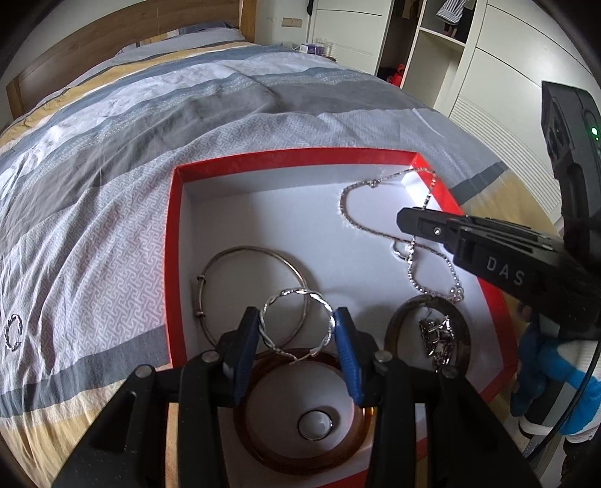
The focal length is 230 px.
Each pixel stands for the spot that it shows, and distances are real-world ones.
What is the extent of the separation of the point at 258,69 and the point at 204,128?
0.357 m

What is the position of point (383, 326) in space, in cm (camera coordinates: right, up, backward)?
(5.5, -4.7, -13.6)

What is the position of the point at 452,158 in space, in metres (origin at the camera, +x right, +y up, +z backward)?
(0.217, 0.133, -0.251)

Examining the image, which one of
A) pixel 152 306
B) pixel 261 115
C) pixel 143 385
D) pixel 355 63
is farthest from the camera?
pixel 355 63

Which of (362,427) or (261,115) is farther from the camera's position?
(261,115)

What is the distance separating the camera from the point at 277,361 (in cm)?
11.7

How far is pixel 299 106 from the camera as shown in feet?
0.916

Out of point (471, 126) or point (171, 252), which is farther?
point (471, 126)

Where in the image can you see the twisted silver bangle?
(297,323)

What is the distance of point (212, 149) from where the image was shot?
19.9 centimetres

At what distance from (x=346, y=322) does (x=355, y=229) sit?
0.283ft

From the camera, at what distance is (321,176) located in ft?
0.592

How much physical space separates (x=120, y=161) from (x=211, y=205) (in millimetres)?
160

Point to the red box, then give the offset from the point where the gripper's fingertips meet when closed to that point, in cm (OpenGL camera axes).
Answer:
(286, 160), offset (-0.8, 10.2, -2.8)

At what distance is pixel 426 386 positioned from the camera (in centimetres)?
6.3

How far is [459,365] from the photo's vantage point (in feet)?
0.389

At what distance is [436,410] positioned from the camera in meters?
0.053

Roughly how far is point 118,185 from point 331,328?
0.765 ft

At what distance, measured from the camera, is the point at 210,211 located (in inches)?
6.30
